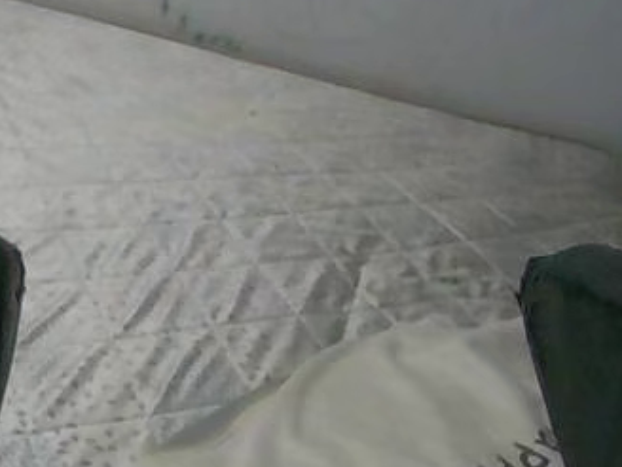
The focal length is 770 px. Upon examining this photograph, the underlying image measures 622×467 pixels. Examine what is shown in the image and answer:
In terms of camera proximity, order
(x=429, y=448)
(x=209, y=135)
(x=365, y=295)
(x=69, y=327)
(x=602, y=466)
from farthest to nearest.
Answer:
1. (x=209, y=135)
2. (x=365, y=295)
3. (x=69, y=327)
4. (x=429, y=448)
5. (x=602, y=466)

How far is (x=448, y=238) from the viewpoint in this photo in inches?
37.56

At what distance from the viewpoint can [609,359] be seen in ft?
0.285

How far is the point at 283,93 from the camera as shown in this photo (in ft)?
4.164

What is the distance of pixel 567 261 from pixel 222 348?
0.620 metres

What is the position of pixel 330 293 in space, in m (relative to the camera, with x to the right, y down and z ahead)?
(0.019, 0.062, 0.812)

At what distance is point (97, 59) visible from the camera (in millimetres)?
1258

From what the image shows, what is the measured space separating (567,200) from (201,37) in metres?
0.701

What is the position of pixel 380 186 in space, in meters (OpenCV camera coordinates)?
(0.088, -0.061, 1.036)

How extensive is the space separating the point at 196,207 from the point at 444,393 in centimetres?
49.1

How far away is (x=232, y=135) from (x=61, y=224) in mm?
346

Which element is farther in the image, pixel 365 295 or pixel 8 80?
pixel 8 80

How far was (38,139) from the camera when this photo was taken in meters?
0.981

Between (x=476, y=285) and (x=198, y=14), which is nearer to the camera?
(x=476, y=285)

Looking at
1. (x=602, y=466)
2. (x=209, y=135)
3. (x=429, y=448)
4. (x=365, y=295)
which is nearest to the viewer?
(x=602, y=466)

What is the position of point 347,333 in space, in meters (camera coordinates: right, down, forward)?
(0.034, 0.097, 0.762)

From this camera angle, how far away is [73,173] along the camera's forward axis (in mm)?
919

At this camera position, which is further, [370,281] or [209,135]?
[209,135]

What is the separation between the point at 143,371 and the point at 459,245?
440mm

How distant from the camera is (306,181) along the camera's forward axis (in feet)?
3.331

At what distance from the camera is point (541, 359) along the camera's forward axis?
0.106m

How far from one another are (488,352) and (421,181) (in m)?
0.572

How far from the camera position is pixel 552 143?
125.7 centimetres
